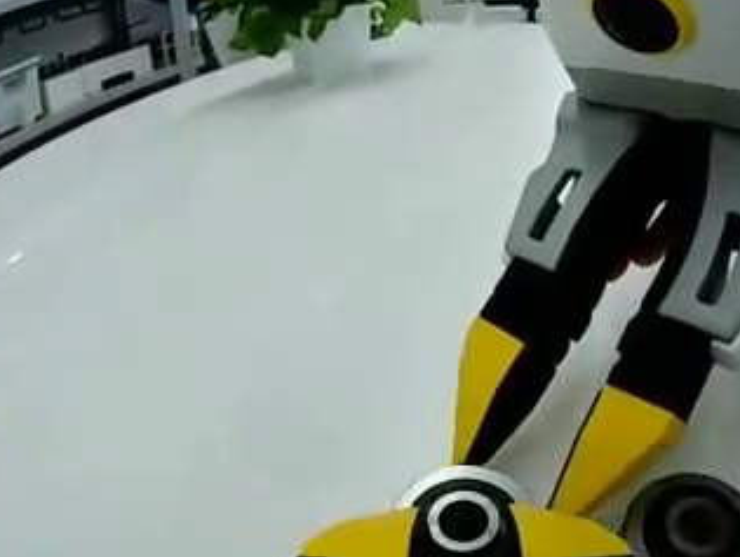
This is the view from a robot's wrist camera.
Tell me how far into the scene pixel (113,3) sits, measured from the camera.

2.227 meters.

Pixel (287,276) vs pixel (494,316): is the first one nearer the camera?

No.

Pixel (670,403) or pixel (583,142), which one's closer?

Pixel (670,403).

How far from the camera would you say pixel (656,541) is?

0.101 meters.

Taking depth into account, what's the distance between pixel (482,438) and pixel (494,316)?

0.038 meters.

